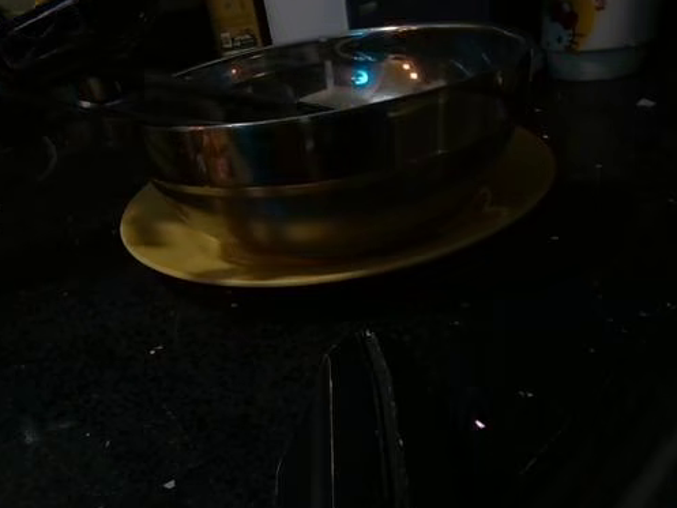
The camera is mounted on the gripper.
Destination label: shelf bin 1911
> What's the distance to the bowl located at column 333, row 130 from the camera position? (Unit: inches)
6.8
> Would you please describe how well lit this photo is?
Very dark and dimly lit
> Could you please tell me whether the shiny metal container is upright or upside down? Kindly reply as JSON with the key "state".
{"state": "upright"}
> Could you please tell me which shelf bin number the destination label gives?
Shelf bin 1911
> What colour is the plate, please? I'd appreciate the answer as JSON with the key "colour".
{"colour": "yellow"}
